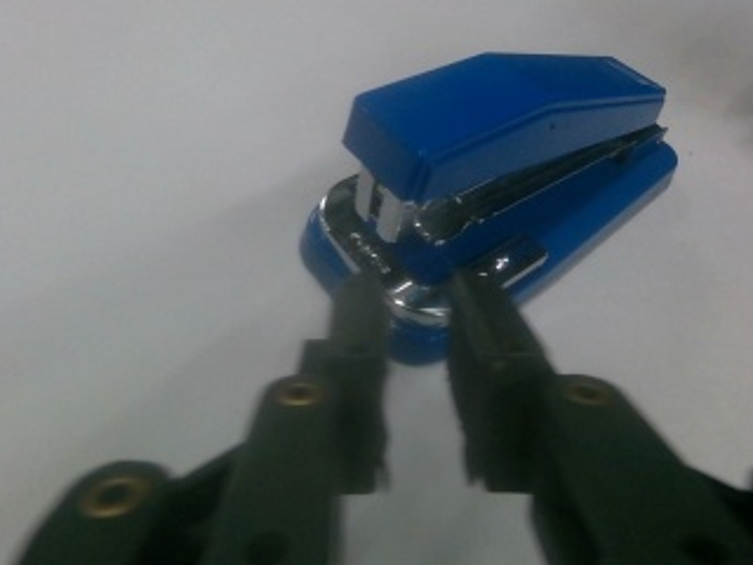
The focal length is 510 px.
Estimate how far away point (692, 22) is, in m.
0.27
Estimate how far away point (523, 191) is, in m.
0.14
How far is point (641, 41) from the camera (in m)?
0.25
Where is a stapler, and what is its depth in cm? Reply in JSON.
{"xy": [509, 147], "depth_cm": 11.2}
